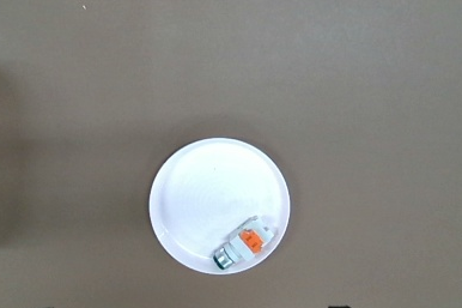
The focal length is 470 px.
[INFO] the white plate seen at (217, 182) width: 18 cm
